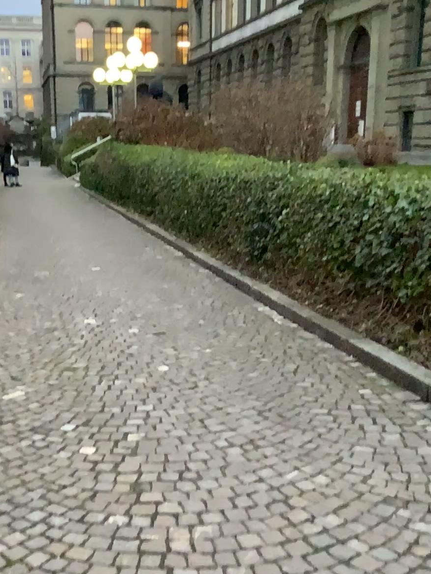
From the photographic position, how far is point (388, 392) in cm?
470

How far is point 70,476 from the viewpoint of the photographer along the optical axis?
3461 millimetres

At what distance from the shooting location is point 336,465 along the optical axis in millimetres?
3618

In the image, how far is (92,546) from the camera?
284 cm

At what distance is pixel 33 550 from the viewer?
9.22ft

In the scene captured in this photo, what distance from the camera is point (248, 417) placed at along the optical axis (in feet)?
13.9

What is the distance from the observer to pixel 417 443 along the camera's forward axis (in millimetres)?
3885

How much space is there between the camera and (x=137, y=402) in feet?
14.6

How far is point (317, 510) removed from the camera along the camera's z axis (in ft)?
10.4
